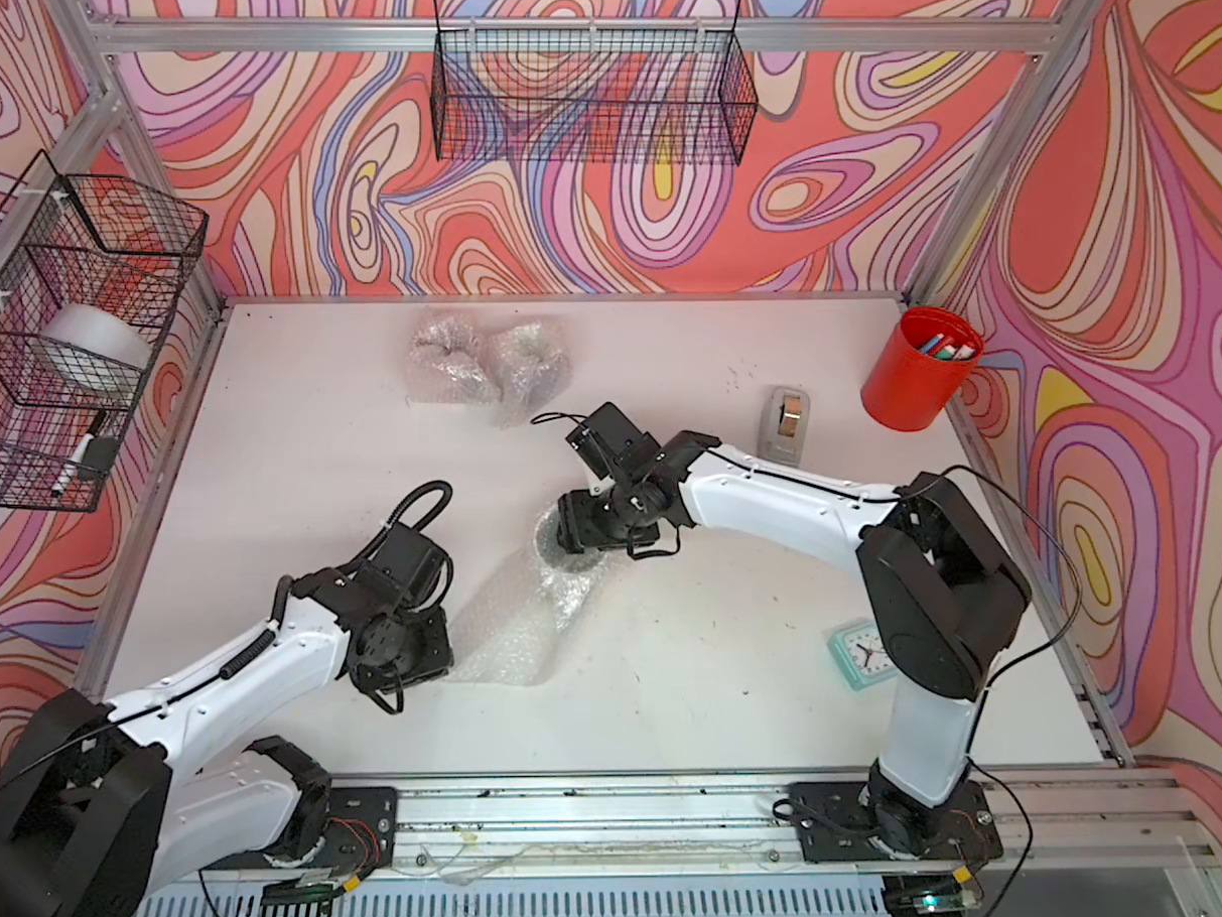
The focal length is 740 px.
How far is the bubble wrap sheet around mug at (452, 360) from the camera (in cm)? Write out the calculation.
Real size ~ 12.9 cm
Endpoints: (405, 360), (498, 360)
Size in the image = 498 - 405 = 93 px
Distance from the camera = focal length * real size / size in the image = 740 * 12.9 / 93 = 102.6 cm
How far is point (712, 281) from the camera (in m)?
1.246
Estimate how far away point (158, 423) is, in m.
1.100
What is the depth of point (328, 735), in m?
0.858
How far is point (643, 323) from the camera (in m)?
1.254
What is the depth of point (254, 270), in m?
1.217
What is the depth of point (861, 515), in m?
0.528
